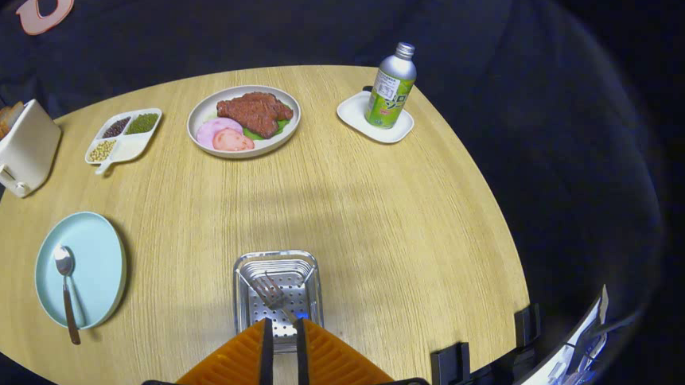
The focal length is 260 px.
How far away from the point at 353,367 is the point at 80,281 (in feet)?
1.374

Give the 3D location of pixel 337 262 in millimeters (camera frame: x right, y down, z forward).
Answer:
(-4, 104, 332)

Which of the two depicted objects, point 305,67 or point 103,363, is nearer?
point 103,363

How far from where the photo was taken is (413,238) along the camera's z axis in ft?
1.225

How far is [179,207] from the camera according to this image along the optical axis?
0.332 m

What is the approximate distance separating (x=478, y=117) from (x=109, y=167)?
1.109m

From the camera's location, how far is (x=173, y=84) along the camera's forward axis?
0.523 m

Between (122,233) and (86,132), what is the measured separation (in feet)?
1.334

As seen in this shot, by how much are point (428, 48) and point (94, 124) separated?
944 mm

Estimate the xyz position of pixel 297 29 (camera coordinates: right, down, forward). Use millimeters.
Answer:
(-80, -481, 533)

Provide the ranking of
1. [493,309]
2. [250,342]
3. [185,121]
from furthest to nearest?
[185,121], [493,309], [250,342]

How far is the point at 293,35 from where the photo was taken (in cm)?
54.8

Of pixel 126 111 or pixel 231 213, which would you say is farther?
pixel 126 111

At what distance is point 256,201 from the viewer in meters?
0.360

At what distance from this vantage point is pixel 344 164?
0.430m

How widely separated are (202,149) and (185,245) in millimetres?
185

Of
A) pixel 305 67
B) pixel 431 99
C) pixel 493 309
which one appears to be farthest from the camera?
pixel 431 99

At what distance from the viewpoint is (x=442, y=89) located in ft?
2.532

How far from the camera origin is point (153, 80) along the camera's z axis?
552mm

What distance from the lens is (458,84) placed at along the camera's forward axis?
751 millimetres

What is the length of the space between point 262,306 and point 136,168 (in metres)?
0.358

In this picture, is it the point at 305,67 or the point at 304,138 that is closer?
the point at 304,138

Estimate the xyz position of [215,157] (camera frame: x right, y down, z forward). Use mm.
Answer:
(-208, -73, 395)
